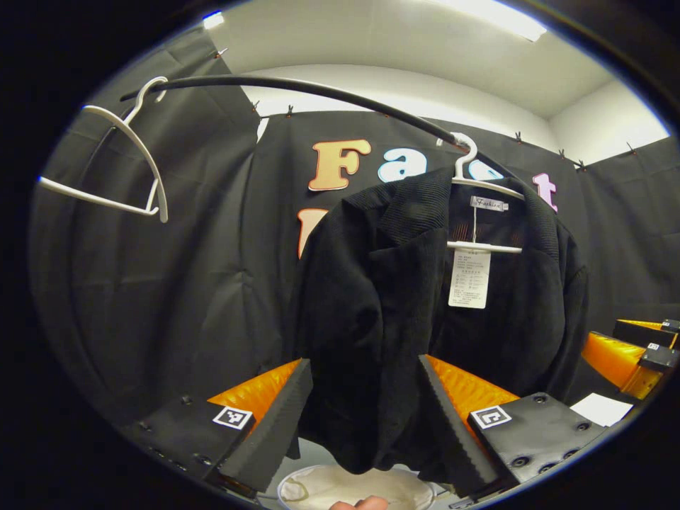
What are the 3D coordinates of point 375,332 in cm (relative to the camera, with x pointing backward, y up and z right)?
(-24.7, -10.3, 4.0)

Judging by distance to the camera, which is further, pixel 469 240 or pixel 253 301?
pixel 253 301

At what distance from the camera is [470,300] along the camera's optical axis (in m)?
0.247

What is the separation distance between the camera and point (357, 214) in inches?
11.73

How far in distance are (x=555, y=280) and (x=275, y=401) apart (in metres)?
0.280

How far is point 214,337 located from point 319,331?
2.417 feet

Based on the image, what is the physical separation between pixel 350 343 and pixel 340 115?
1241 mm

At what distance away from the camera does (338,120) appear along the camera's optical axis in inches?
39.67

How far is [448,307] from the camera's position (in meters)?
0.261

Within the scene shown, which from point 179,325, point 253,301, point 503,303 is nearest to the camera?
point 503,303

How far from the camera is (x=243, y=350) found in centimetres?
87.3

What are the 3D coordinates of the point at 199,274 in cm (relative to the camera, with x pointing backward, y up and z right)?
(-74.2, -8.1, -53.9)

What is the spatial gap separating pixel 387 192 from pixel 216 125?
0.911 m

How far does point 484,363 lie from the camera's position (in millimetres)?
226

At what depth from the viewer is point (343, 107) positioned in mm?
1034

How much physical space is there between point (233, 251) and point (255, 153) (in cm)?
59.1

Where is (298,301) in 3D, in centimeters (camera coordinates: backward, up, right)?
(-30.4, -7.2, -5.8)

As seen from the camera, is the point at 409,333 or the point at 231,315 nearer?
the point at 409,333

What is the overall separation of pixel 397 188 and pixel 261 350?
1.017 metres

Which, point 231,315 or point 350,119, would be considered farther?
point 350,119

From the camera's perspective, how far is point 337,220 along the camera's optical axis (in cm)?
30.4

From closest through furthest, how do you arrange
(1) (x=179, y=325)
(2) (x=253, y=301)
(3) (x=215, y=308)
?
1. (1) (x=179, y=325)
2. (3) (x=215, y=308)
3. (2) (x=253, y=301)

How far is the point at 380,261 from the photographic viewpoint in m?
0.274
